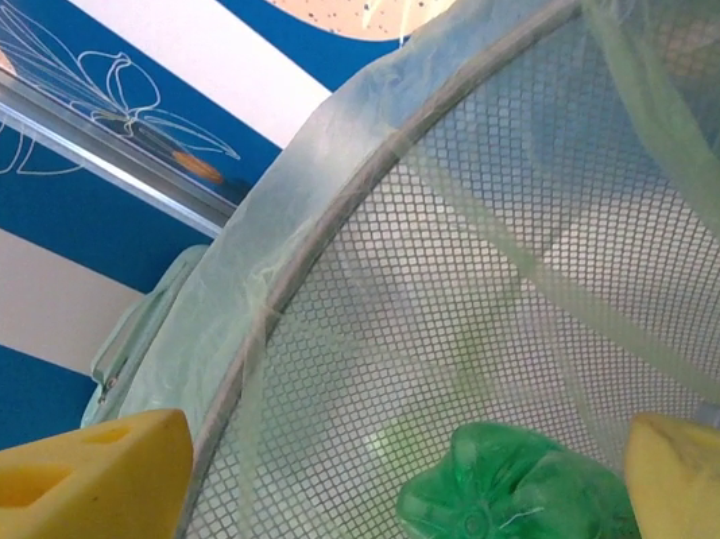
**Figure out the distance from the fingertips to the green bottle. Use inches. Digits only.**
3.0

